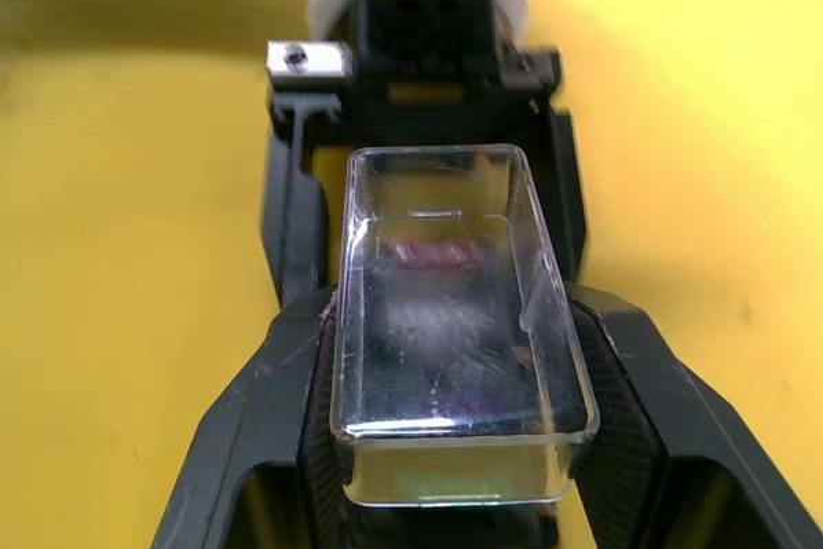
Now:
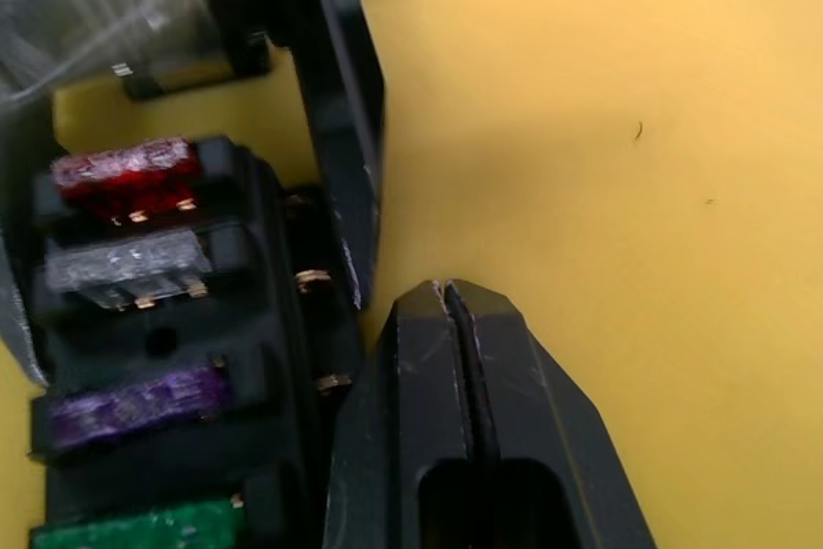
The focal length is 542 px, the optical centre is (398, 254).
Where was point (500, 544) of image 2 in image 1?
on the gripper
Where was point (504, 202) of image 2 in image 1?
hidden
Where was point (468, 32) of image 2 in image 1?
[618, 171]
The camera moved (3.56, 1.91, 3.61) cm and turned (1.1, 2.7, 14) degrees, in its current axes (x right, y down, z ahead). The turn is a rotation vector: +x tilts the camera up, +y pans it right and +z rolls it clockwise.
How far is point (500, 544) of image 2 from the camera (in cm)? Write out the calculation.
In image 1: it moves with the camera, so can't triangulate
Depth by eye: about 6.2 cm
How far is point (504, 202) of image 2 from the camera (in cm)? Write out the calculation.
In image 1: hidden, so can't triangulate
Depth by eye: about 10.9 cm
